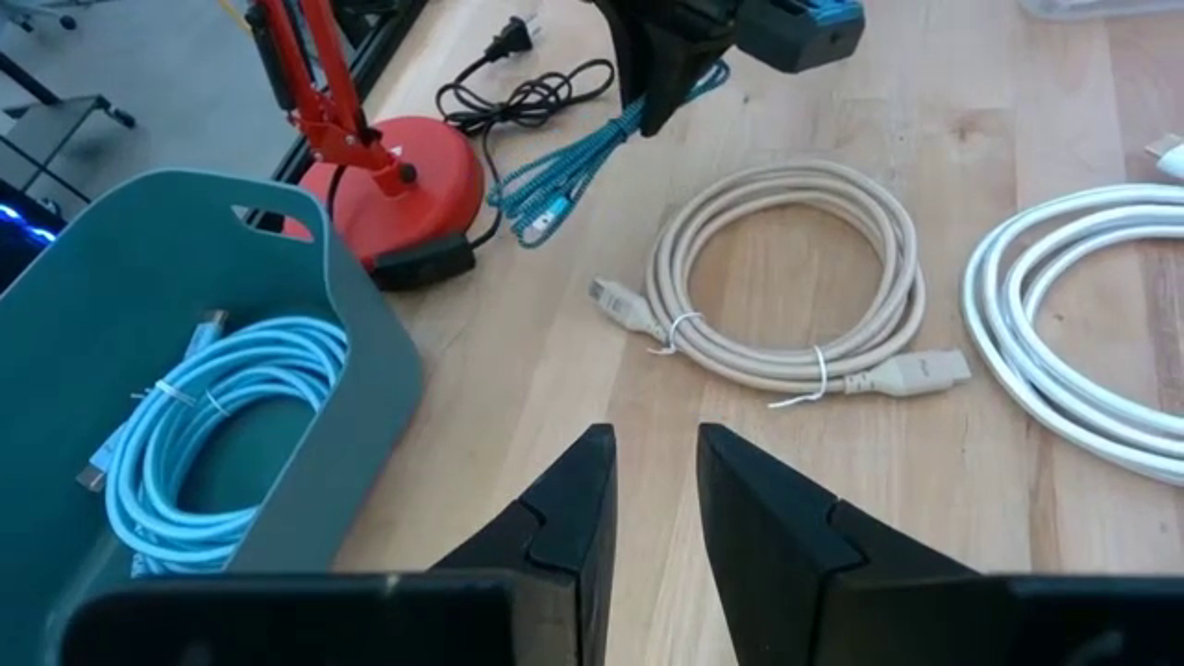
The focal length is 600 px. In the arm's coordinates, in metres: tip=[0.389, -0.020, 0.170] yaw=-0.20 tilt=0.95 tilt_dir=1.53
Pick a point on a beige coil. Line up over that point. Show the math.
Beige coil: pixel (796, 278)
Spot straight below the gripper: (716, 608)
Gap right in the image ≈ 0.061 m
Gap up in the image ≈ 0.162 m
Image right, in the arm's axes = (cos(yaw), sin(yaw)) = (cos(-0.20), sin(-0.20)) = (0.980, -0.199)
Image up, in the arm's axes = (-sin(yaw), cos(yaw)) = (0.199, 0.980)
Move = gap right * image right + gap up * image up = 0.061 * (0.980, -0.199) + 0.162 * (0.199, 0.980) = (0.092, 0.147) m
Goal = tip + move = (0.389, -0.020) + (0.092, 0.147) = (0.481, 0.127) m
Length of the move = sqrt(0.092^2 + 0.147^2) = 0.173 m
Lined up already (within 0.02 m)? 0.173 >= 0.02, so no
